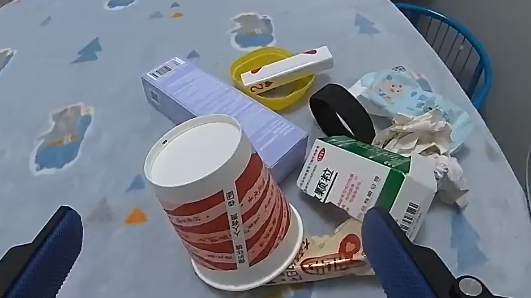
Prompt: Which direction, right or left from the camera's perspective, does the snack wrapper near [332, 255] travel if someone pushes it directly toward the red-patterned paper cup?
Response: Left.

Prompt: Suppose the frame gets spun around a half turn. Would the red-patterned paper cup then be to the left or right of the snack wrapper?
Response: Right.

